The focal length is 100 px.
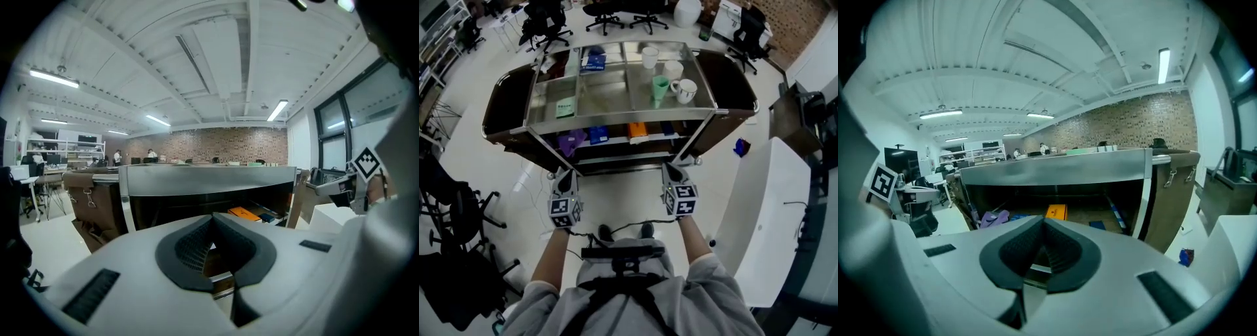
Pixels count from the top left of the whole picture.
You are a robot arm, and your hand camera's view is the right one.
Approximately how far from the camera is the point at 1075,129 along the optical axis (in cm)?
386.5

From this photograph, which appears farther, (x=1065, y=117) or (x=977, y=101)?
(x=1065, y=117)

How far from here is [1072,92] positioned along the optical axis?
8.849 feet

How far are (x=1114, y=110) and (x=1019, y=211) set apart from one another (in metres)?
3.836

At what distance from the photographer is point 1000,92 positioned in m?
2.158

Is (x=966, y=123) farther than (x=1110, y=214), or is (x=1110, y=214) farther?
(x=966, y=123)

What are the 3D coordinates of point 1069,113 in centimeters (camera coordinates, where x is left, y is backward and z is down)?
(-90.2, -381.7, -227.0)

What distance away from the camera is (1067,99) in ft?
10.223

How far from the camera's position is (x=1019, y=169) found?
30.1cm

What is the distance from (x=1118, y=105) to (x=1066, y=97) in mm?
1733

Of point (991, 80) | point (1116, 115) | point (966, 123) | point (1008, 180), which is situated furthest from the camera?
point (966, 123)

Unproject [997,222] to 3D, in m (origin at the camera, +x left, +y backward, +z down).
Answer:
(0.256, -0.453, 0.280)

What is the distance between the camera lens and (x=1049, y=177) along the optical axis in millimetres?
282

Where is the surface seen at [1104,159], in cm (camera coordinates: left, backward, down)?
(-14.3, -23.2, -2.1)

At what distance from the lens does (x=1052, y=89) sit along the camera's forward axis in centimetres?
233.1

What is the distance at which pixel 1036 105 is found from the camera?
3307 mm

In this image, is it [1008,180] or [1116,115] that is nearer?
[1008,180]

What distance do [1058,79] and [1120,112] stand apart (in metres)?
2.166

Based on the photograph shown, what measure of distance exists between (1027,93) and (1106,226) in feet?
10.914

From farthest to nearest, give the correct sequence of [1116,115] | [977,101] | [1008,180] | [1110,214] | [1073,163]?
[1116,115] > [977,101] > [1110,214] > [1008,180] > [1073,163]

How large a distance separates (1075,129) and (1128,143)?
79.23 inches

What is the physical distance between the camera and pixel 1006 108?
3104 millimetres

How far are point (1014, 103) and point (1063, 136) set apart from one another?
2441 millimetres
